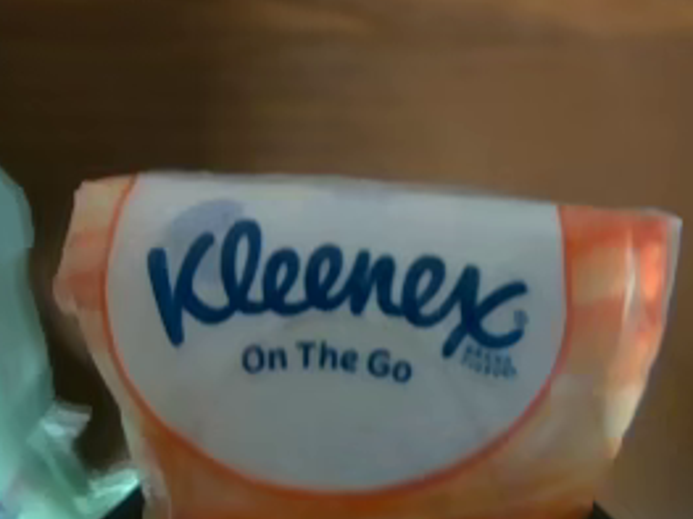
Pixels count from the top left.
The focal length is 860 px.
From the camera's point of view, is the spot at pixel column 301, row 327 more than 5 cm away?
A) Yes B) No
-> A) Yes
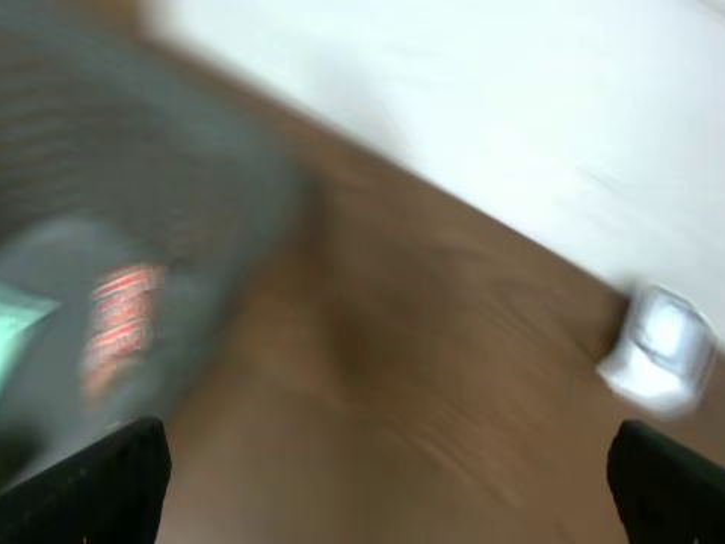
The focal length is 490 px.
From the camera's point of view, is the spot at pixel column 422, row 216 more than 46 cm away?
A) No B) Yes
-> B) Yes
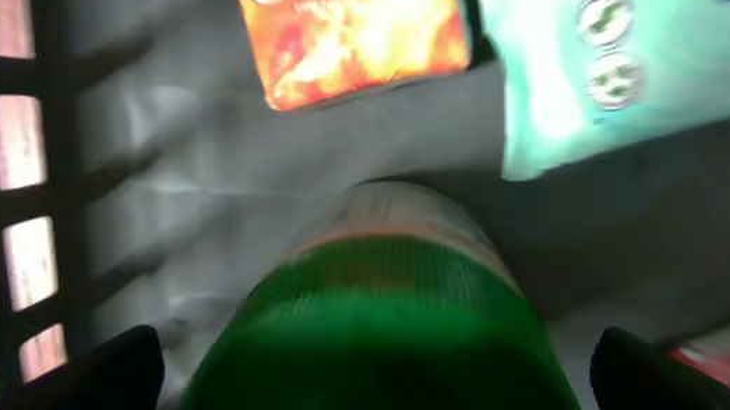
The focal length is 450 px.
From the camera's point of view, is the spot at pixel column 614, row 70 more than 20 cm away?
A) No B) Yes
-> A) No
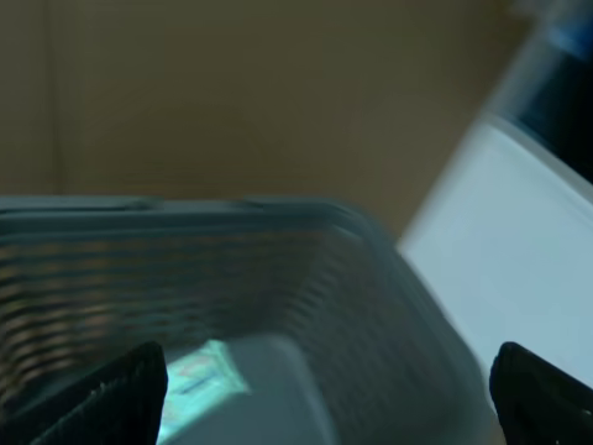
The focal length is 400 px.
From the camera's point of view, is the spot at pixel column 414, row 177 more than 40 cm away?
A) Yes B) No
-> A) Yes
